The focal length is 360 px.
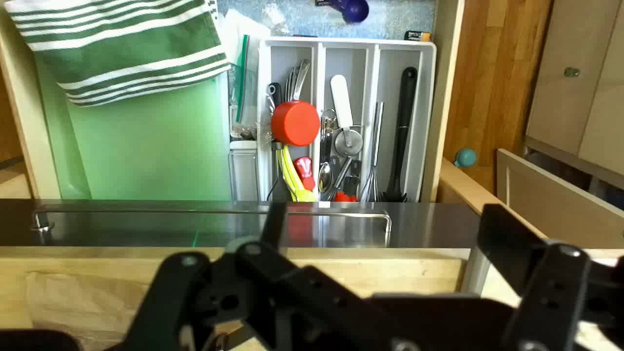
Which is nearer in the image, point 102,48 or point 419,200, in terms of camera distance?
point 102,48

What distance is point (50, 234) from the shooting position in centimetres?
47.3

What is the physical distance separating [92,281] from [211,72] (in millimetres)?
377

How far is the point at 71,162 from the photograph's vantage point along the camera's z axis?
725 mm

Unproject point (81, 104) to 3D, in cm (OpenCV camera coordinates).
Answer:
(-41.8, -13.0, 64.1)

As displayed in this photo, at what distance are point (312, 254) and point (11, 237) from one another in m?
0.395

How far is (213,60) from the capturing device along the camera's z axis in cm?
60.6

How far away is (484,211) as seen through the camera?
6.13 inches

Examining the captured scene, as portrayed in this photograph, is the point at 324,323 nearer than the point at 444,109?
Yes

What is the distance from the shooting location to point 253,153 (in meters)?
0.748

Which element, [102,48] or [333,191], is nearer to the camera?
[102,48]

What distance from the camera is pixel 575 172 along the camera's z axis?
3.457 feet

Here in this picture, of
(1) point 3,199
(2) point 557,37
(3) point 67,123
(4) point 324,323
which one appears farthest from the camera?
(2) point 557,37

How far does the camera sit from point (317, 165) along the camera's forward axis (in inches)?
30.11

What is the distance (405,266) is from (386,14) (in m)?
0.506

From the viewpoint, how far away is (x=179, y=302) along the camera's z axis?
9.0 cm

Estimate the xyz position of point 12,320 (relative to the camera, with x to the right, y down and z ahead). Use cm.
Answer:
(-32.8, 15.6, 38.9)

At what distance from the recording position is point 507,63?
1.176m

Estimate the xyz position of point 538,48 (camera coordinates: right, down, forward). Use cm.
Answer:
(72.7, -41.7, 116.2)

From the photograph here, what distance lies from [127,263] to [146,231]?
4.52 inches

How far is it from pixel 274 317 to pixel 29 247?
41.0cm

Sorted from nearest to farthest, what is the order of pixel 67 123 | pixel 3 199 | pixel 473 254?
1. pixel 473 254
2. pixel 3 199
3. pixel 67 123

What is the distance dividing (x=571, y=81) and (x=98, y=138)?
3.980 ft
